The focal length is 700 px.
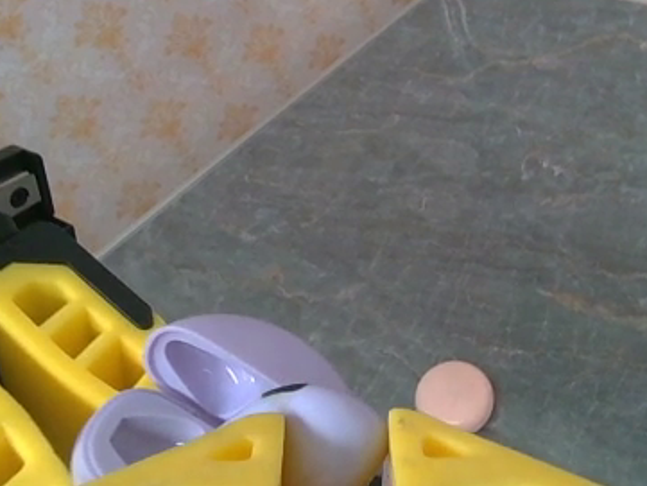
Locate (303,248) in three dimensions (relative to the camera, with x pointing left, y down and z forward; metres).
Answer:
(0.017, 0.004, 0.601)

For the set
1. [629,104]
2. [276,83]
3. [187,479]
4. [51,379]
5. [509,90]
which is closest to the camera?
[187,479]

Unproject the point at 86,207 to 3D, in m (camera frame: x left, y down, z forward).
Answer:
(0.253, -0.039, 0.753)

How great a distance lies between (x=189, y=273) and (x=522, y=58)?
37.4cm

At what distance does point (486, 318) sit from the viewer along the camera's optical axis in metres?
0.493

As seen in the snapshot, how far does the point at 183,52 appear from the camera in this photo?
0.737m

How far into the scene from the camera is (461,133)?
62.2cm

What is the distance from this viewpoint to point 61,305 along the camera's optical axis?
0.161 m

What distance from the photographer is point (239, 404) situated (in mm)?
132

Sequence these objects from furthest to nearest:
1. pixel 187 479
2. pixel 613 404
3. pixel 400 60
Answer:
1. pixel 400 60
2. pixel 613 404
3. pixel 187 479

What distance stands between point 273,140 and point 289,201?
0.099 m

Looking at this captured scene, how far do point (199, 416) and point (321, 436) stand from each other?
50mm

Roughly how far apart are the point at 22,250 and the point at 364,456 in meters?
0.107

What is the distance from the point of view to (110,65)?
69.7 centimetres

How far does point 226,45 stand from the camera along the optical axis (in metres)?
0.763

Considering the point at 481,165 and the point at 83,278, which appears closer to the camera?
the point at 83,278

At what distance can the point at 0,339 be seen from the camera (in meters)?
0.154

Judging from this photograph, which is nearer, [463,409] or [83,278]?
[83,278]

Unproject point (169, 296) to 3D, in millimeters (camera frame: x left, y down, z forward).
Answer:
(135, 46, 624)

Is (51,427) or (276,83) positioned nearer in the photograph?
(51,427)

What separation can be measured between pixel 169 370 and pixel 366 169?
1.691ft

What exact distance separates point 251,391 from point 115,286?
0.053 meters

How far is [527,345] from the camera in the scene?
0.468 metres
